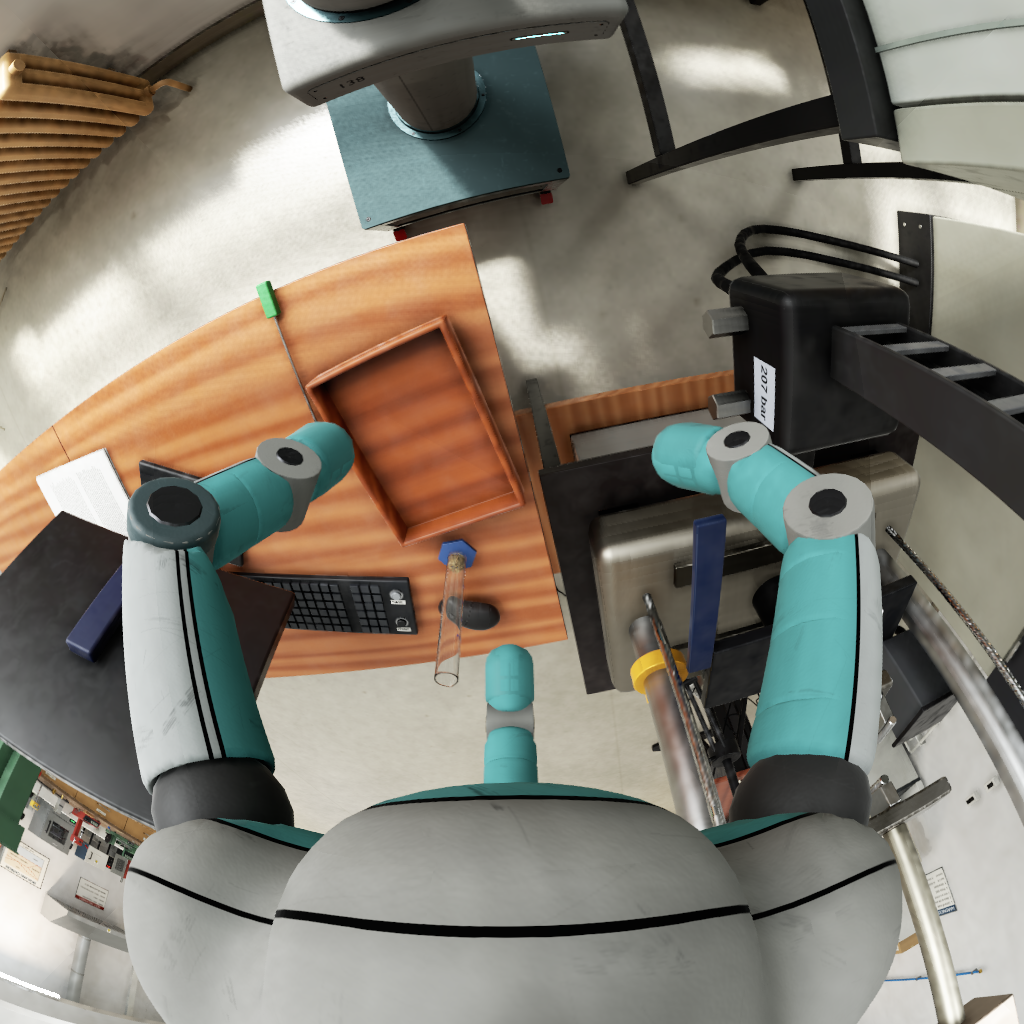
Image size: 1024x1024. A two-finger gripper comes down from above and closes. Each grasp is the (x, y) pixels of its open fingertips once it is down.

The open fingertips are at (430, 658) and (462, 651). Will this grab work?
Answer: Yes

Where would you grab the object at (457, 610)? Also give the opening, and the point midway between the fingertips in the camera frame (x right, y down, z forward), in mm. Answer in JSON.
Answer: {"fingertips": [[428, 656], [467, 660]], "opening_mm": 50, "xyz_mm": [-81, 186, 556]}

